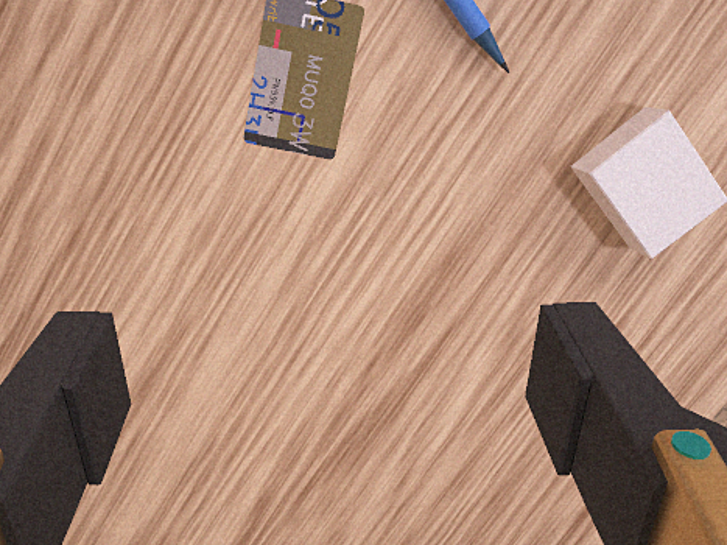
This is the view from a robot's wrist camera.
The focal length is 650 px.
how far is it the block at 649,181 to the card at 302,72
Approx. 0.205 m.
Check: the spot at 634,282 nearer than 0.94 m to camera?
Yes.
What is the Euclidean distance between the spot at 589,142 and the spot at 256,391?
Approx. 0.258 m.
